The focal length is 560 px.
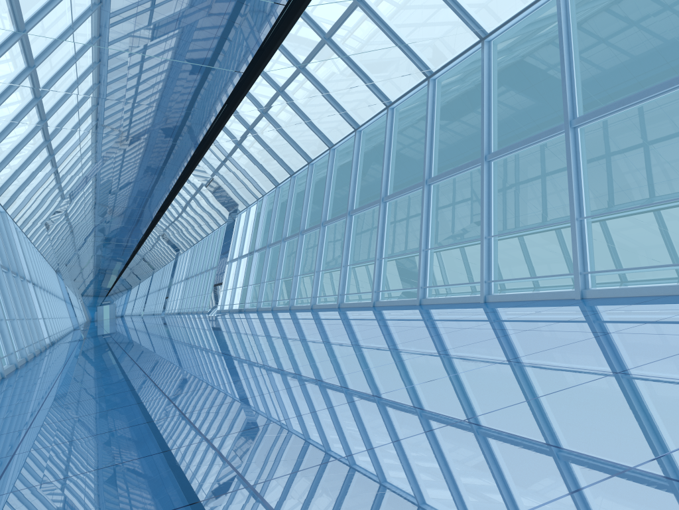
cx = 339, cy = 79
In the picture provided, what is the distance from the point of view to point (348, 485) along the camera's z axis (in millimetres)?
2044

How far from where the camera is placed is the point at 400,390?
3456 mm

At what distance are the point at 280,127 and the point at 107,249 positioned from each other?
69.3ft

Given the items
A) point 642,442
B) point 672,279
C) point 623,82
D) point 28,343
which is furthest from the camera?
point 623,82

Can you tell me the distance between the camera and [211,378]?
5.28 metres

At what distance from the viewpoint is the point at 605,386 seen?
2800 millimetres

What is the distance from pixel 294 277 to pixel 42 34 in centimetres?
1281

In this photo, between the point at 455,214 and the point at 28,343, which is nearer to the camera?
the point at 28,343

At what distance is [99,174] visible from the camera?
1359 centimetres

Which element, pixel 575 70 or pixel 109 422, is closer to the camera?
pixel 109 422

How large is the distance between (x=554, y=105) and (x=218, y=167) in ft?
144

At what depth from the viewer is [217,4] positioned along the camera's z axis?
20.2 feet

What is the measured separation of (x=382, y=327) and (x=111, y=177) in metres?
9.05

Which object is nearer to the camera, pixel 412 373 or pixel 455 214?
pixel 412 373

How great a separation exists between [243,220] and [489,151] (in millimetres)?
16550

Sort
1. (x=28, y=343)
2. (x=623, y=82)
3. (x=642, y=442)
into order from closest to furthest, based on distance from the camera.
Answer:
(x=642, y=442)
(x=28, y=343)
(x=623, y=82)

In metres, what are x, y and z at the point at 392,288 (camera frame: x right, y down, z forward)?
(3.19, 12.62, 34.00)

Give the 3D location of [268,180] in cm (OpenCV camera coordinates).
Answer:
(-249, 353, 1977)

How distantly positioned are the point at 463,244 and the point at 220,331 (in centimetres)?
3094

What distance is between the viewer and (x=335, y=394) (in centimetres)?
365

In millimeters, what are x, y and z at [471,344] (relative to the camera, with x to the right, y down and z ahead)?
(1126, 2260, 4803)

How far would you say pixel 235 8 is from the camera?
20.4ft

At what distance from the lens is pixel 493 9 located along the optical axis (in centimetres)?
889
